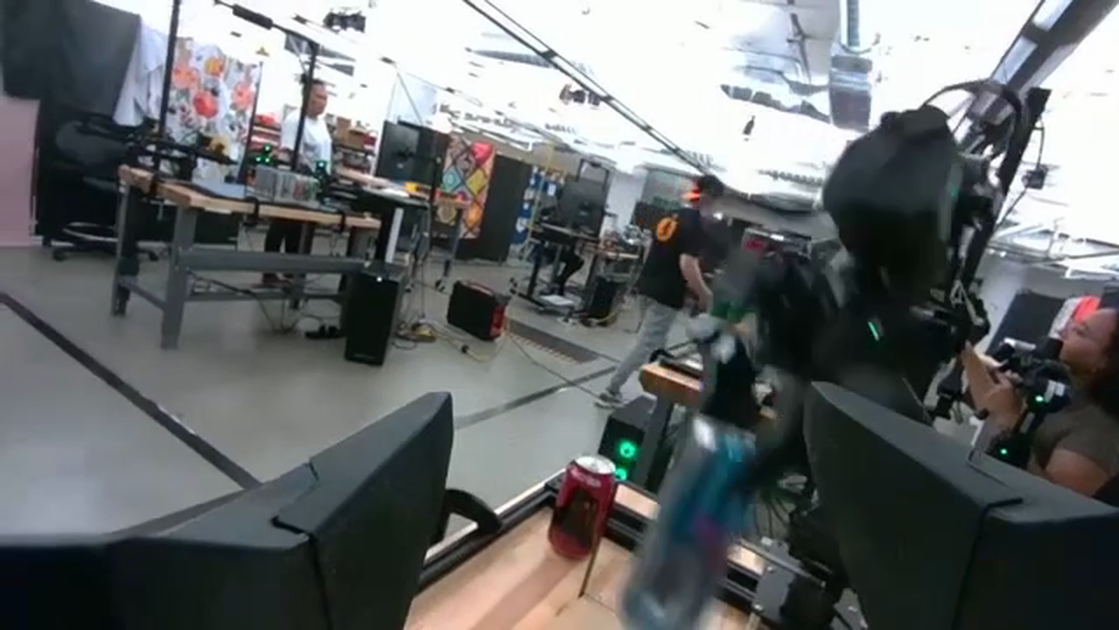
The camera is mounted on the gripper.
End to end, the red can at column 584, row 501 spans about 13 centimetres.
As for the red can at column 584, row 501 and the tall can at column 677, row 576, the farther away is the red can.
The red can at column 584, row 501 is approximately 6 centimetres in width.
